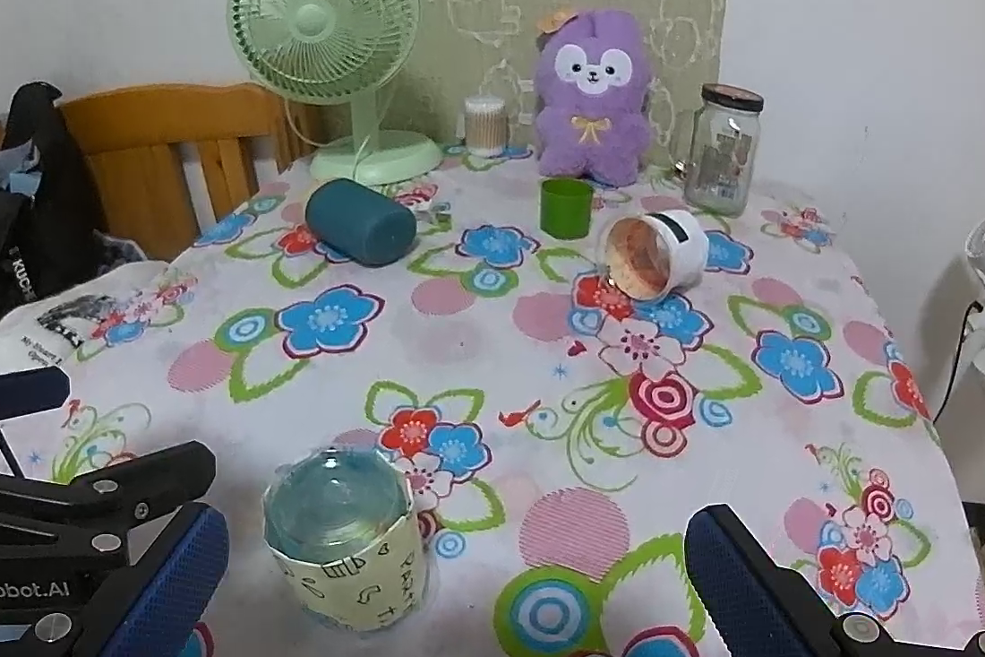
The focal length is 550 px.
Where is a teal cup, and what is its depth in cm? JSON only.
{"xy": [362, 221], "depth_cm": 46.4}
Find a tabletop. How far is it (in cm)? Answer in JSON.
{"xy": [639, 457], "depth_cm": 31.1}
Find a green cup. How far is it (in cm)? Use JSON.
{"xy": [565, 208], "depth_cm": 50.1}
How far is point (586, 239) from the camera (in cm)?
51.8
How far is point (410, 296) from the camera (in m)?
0.449
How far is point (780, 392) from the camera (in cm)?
34.7
